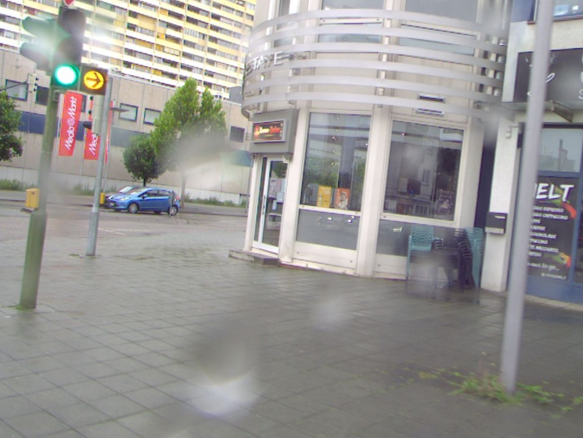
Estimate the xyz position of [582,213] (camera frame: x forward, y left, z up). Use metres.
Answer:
(9.70, -5.10, 0.09)

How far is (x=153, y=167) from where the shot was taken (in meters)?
54.6

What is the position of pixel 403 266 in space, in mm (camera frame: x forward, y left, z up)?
(11579, -2277, -924)

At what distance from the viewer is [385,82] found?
36.2 feet

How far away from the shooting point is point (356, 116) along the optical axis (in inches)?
460

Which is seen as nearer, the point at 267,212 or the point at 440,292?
the point at 440,292

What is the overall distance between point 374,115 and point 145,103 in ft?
165

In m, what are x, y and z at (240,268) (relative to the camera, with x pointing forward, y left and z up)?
(11.81, 0.99, -0.96)

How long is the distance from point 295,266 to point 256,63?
4.69 metres

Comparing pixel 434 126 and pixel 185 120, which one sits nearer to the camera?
pixel 434 126

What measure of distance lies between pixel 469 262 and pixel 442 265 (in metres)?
0.55

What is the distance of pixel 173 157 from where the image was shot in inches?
1748

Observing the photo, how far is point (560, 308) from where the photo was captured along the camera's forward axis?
933cm

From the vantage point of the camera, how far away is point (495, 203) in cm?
1067

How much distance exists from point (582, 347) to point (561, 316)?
6.66 ft

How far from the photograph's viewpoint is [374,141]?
11468 mm

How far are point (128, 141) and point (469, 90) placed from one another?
50334 mm

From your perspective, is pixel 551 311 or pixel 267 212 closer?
pixel 551 311

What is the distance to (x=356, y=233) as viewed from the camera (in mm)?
11694

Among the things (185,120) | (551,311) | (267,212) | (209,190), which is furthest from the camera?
(209,190)

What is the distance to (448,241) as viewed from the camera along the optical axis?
34.7ft

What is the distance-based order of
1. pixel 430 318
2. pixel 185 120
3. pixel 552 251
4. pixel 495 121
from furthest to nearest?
pixel 185 120
pixel 495 121
pixel 552 251
pixel 430 318

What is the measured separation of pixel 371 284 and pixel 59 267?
18.3ft
